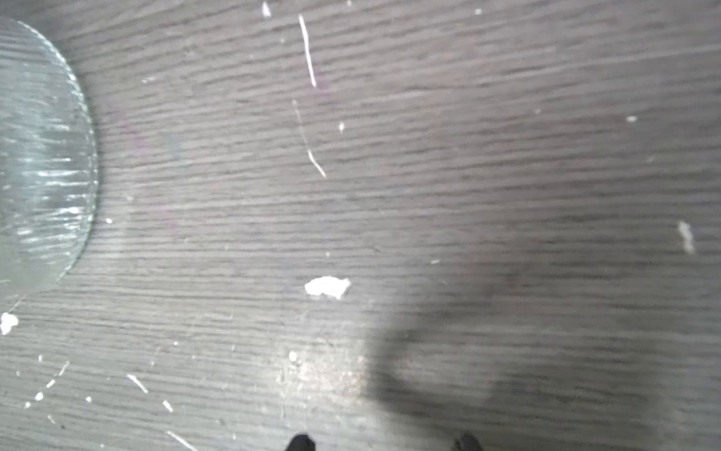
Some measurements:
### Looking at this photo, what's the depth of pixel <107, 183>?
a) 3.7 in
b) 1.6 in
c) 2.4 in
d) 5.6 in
d

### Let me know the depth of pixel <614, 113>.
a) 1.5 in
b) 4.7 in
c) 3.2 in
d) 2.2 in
c

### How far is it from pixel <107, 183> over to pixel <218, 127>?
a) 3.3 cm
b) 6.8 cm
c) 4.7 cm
c

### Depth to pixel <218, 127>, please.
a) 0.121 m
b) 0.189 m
a

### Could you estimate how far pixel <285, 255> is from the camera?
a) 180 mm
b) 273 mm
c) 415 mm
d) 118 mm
d

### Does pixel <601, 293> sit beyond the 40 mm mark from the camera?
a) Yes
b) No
a

